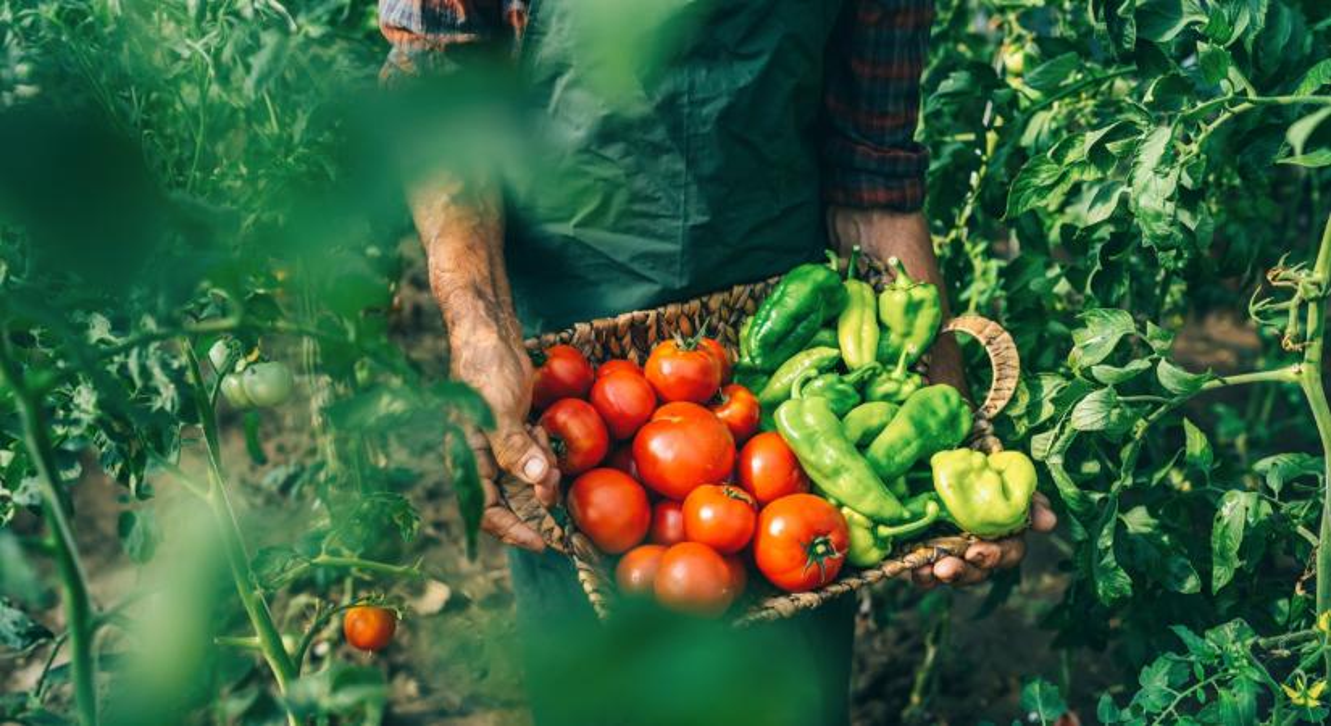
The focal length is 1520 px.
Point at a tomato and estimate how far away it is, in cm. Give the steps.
Pixel: (683, 449)
Opposite edges: (634, 462), (731, 438)
Size in the image = √((731 − 634)² + (462 − 438)²) = 100 px
Physical size ≈ 7.3 cm
Depth = focal length × physical size / size in the image = 1520 × 7.3 / 100 = 111.0 cm
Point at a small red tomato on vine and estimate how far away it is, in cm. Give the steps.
Pixel: (575, 434)
Opposite edges: (560, 399), (589, 468)
Size in the image = √((589 − 560)² + (468 − 399)²) = 75 px
Physical size ≈ 5.4 cm
Depth = focal length × physical size / size in the image = 1520 × 5.4 / 75 = 109.4 cm
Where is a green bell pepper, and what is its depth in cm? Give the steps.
Pixel: (833, 457)
Opposite edges: (786, 402), (889, 521)
Size in the image = √((889 − 786)² + (521 − 402)²) = 157 px
Physical size ≈ 11.8 cm
Depth = focal length × physical size / size in the image = 1520 × 11.8 / 157 = 114.2 cm
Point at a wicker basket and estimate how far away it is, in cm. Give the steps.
Pixel: (725, 329)
Opposite edges: (502, 484), (1010, 397)
Size in the image = √((1010 − 502)² + (484 − 397)²) = 515 px
Physical size ≈ 39.5 cm
Depth = focal length × physical size / size in the image = 1520 × 39.5 / 515 = 116.6 cm
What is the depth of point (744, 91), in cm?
110.2
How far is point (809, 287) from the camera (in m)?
1.18
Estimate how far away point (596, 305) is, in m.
1.20
